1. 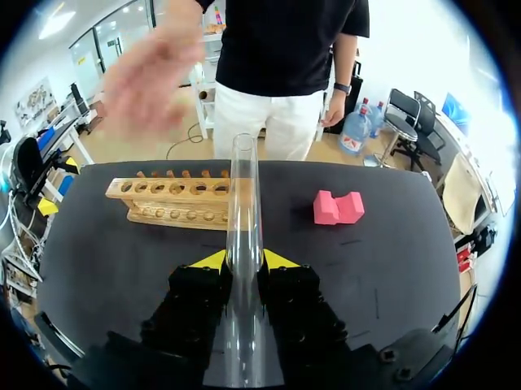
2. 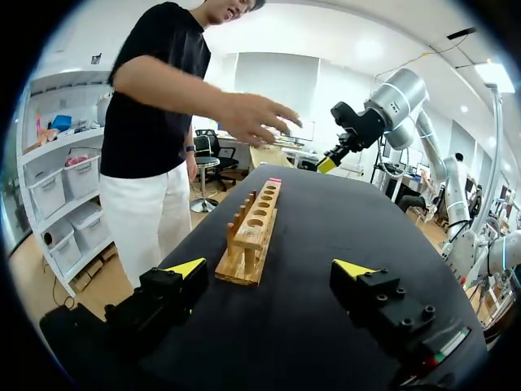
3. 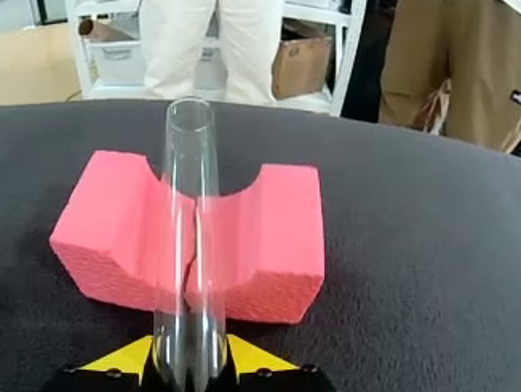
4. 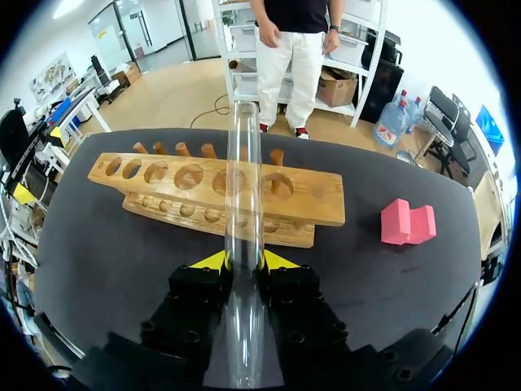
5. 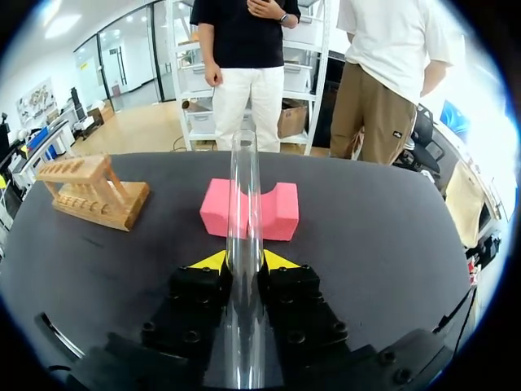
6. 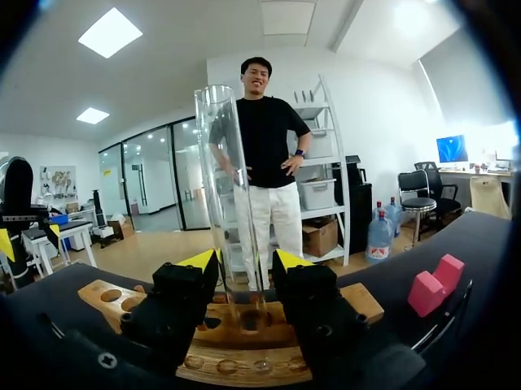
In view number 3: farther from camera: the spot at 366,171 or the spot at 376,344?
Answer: the spot at 366,171
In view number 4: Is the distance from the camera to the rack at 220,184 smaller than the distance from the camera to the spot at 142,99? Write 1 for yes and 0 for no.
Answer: 1
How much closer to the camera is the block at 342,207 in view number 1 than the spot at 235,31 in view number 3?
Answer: 58.6 cm
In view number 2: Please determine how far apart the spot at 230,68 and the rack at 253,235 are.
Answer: about 342.8 cm
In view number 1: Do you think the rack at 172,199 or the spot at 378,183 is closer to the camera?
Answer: the rack at 172,199
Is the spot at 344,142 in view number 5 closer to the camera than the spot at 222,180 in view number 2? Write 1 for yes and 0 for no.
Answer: 1
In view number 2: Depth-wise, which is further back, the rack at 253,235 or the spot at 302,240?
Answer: the spot at 302,240
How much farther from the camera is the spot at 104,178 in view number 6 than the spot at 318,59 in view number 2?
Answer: 140.0 cm
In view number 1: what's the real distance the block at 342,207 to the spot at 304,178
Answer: about 9.6 cm
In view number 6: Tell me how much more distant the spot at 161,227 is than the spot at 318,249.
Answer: about 226.6 cm
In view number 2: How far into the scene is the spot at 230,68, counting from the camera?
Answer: about 247.3 cm
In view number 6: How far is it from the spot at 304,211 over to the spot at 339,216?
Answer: about 45.1 cm
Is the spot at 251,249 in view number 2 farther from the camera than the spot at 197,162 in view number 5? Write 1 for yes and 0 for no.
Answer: 0
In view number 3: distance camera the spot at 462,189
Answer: about 19.5 cm
